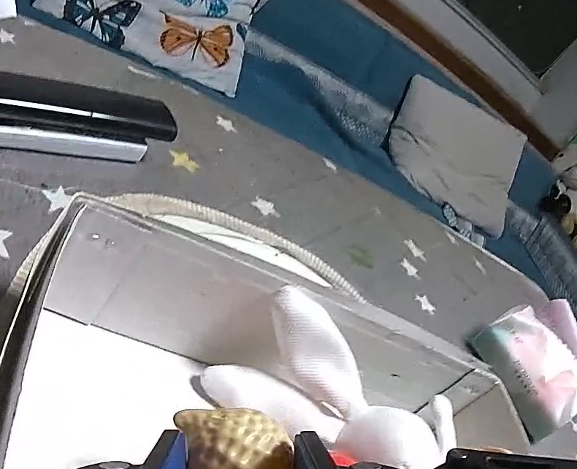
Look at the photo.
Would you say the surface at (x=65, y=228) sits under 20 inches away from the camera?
Yep.
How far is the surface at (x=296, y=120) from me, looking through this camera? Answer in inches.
Depth: 65.2 inches.
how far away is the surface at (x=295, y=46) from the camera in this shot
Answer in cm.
Its depth is about 182.4 centimetres.
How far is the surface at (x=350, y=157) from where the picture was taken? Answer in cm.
Maybe 174.0 centimetres.
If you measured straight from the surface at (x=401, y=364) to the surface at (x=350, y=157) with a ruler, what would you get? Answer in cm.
The distance is about 148.3 centimetres.
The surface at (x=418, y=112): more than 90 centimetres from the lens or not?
Yep.
